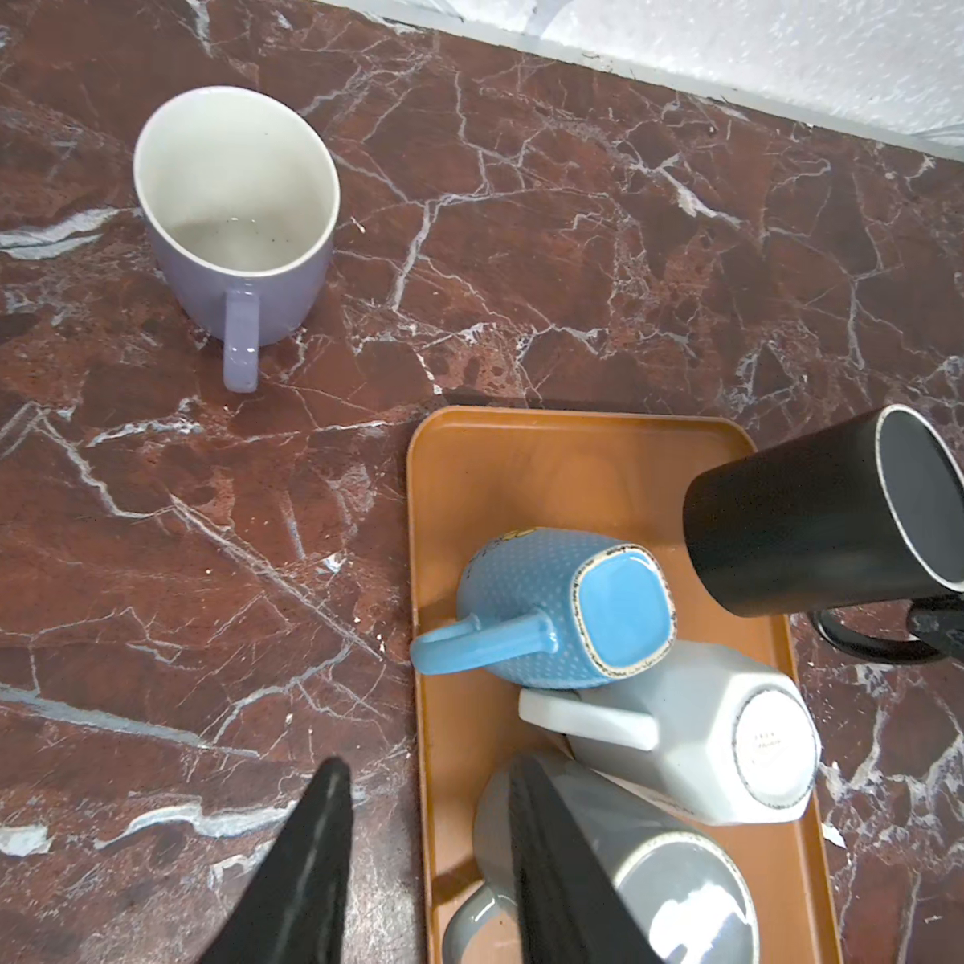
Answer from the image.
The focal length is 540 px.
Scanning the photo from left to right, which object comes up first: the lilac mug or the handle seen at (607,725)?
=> The lilac mug.
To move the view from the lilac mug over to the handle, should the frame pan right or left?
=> Right.
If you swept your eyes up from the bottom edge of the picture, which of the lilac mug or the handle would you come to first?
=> The handle.
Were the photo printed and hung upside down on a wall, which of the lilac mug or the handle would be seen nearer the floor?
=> The lilac mug.
